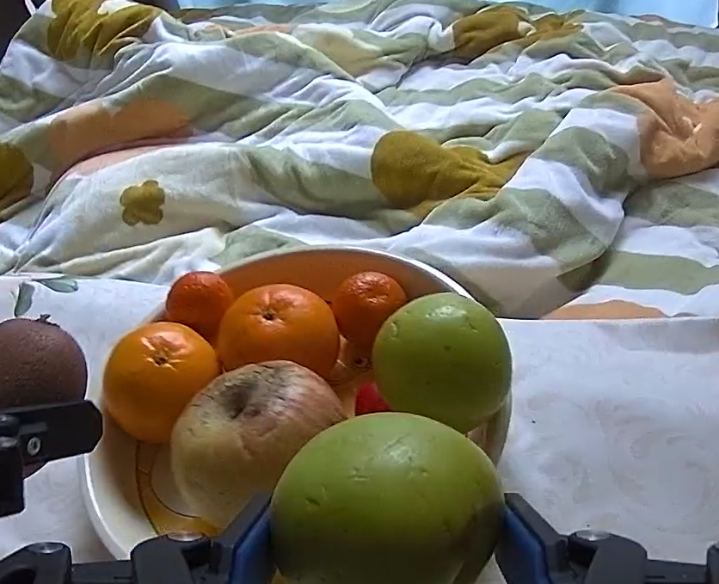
Q: Tell me how far into the scene pixel (46, 137) sits, measured from the camera. (Unit: m)
A: 0.900 meters
Q: Give me the depth of pixel (198, 427). (Unit: m)
A: 0.231 meters
Q: How far away from the viewer does pixel (476, 111) sit? (Unit: m)
A: 0.837 meters
Q: Camera distance of pixel (102, 59)? (Unit: m)
A: 0.978 meters
Q: closer to camera: pixel (70, 59) or pixel (593, 406)?
A: pixel (593, 406)
Q: Checking: how far is pixel (125, 216) from my camera right now? (Unit: m)
A: 0.760 meters
